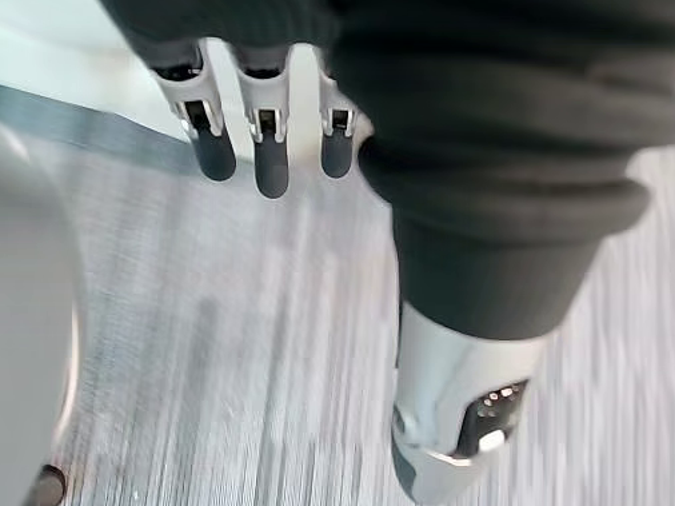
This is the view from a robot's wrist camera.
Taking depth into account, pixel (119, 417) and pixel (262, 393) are 0.186 meters apart.
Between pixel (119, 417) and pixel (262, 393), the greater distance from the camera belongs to pixel (262, 393).
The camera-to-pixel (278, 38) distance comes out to 0.063 meters.
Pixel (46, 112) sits 0.479 meters from the camera.
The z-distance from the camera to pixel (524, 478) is 0.884 meters.
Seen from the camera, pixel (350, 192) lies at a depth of 0.691 meters.
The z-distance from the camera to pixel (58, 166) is 0.480 meters.
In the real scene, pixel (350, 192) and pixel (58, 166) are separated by 0.408 meters, point to point.
